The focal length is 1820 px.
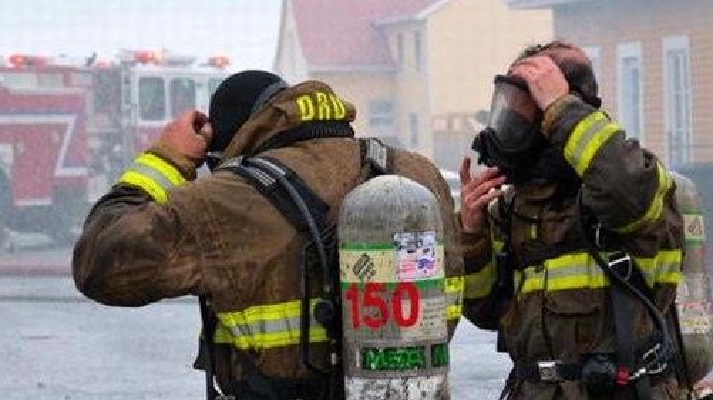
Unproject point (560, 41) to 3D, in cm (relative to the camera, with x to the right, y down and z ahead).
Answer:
(46, -36, 415)

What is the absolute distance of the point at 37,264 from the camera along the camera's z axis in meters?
19.2

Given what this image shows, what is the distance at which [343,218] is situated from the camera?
3.44 metres

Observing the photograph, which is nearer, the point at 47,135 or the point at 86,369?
the point at 86,369

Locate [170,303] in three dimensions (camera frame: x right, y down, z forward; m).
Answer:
(-1.54, 0.86, 15.12)

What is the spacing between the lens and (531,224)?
4025mm

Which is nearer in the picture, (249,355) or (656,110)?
(249,355)

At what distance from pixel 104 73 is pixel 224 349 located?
21343 mm

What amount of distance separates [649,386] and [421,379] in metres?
0.72

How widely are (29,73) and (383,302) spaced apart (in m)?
20.9

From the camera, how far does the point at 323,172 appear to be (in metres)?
3.65

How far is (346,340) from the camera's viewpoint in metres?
3.47

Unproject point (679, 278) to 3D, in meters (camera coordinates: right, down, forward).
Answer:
(0.72, 0.17, 4.06)

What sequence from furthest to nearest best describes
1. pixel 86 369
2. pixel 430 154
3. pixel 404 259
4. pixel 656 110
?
1. pixel 430 154
2. pixel 656 110
3. pixel 86 369
4. pixel 404 259

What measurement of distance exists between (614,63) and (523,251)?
20.6m

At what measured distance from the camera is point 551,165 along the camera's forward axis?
3.97 meters

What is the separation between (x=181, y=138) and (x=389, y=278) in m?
0.61

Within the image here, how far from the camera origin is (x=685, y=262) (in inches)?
172

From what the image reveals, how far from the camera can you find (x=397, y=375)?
3401mm

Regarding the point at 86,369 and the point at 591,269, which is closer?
the point at 591,269

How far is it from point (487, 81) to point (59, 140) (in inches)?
1005

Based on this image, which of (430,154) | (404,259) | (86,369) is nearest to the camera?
(404,259)

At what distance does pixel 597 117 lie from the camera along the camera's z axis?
3839 mm
